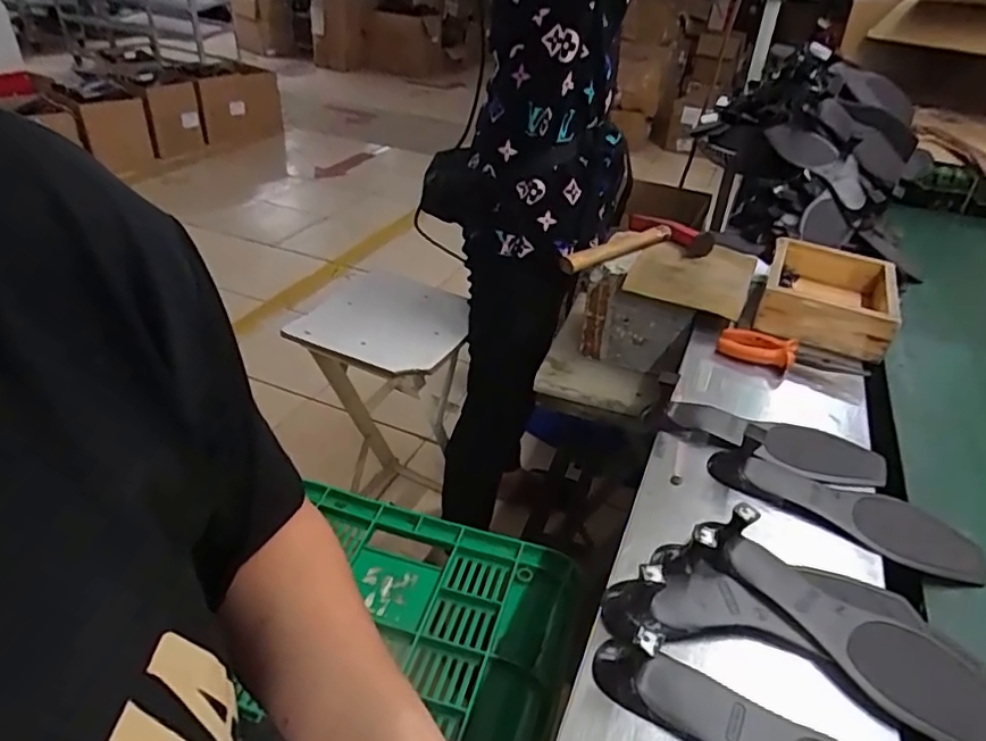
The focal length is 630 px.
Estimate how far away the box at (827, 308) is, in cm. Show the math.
Opposite edges: (766, 282), (901, 320)
Actual size ~ 18.0 cm
Apparent size = sqrt((901 - 766)**2 + (320 - 282)**2) = 140 px
Distance = focal length * actual size / apparent size = 630 * 18.0 / 140 = 81.0 cm
